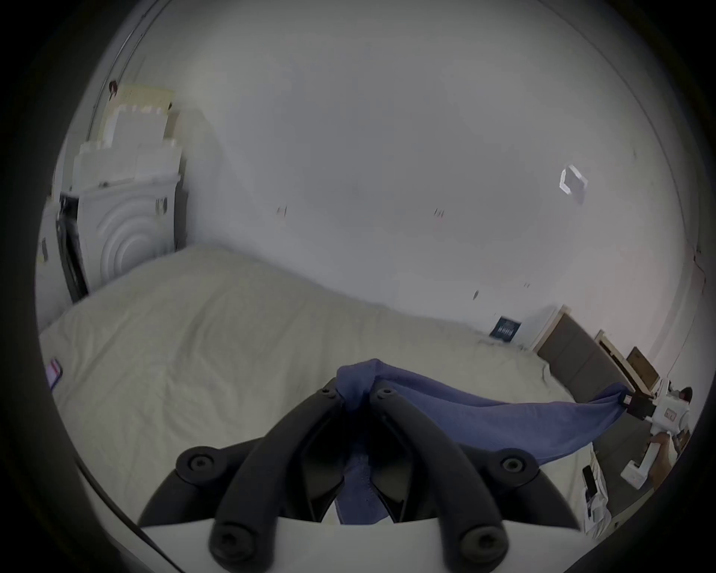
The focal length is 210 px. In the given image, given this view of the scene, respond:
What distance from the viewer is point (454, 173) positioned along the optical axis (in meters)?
0.721

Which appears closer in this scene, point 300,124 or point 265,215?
point 300,124

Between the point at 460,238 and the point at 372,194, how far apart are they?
423 mm

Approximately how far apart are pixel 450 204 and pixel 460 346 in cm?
58.6

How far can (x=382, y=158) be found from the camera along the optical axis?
724 mm

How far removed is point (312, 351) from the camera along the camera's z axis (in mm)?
542

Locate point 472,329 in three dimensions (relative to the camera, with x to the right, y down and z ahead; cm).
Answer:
(58.4, 21.4, 97.0)

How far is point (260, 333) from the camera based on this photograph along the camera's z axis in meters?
0.526

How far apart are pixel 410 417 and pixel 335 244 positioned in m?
0.871

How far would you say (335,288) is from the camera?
0.991 metres

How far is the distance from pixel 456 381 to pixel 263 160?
3.697 ft

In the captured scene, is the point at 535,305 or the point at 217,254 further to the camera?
the point at 535,305

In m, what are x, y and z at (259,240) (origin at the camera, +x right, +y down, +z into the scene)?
(-0.468, -0.223, 0.914)

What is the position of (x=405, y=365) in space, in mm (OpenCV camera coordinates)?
(143, 236, 606)

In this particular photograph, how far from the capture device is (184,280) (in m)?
0.569

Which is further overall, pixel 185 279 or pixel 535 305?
pixel 535 305

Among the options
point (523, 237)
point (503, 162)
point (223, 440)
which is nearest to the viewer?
point (223, 440)

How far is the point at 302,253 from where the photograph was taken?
92.7 cm

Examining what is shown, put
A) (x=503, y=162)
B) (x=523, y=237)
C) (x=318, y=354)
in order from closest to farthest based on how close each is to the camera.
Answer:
(x=318, y=354) → (x=503, y=162) → (x=523, y=237)

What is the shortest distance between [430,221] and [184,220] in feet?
4.214

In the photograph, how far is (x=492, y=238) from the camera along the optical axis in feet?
2.700

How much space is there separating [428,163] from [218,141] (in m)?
0.963

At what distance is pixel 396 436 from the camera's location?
64 mm
